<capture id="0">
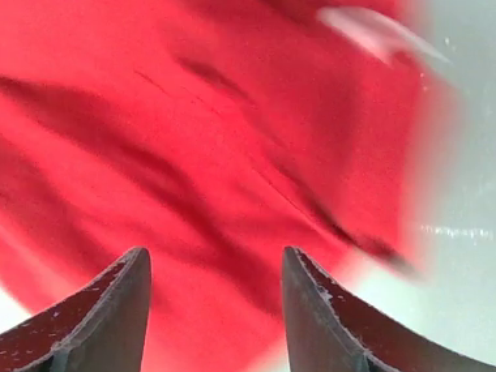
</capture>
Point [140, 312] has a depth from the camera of 12.7 centimetres.
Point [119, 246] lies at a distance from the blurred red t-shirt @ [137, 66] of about 8.3 centimetres.
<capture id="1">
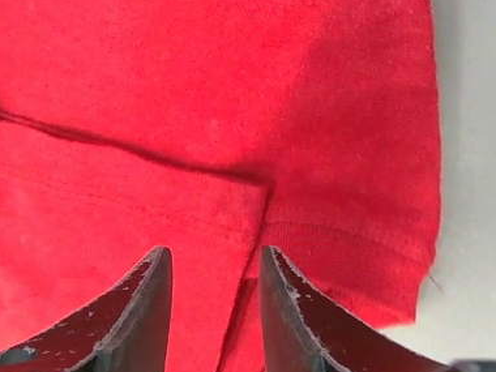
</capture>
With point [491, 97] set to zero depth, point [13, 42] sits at 2.9 centimetres.
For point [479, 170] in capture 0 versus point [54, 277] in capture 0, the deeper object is point [54, 277] in capture 0.
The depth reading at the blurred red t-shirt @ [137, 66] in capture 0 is 21.3 centimetres.
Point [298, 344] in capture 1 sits 8.3 centimetres from the camera.
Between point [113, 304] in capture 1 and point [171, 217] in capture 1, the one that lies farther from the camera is point [171, 217] in capture 1.
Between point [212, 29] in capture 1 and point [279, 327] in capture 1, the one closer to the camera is point [279, 327] in capture 1.
